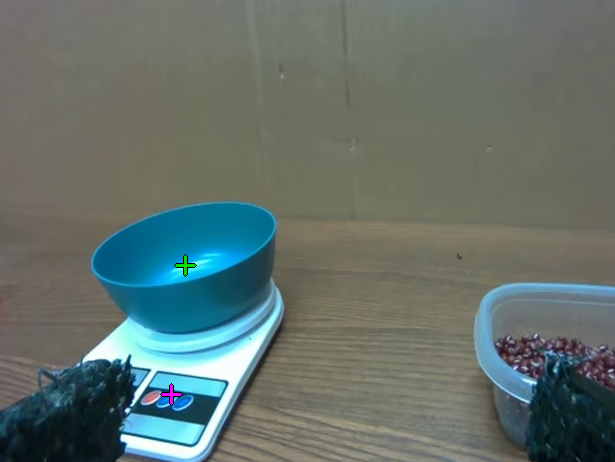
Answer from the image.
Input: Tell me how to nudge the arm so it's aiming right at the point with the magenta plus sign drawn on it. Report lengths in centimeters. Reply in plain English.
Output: Just 12.8 centimeters left and 18.0 centimeters down.
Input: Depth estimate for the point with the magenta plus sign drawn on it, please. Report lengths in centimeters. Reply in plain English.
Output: Looks like 32.4 centimeters.
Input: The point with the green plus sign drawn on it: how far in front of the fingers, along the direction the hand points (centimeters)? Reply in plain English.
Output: That'd be 32.6 centimeters.
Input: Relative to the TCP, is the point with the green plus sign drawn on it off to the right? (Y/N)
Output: N
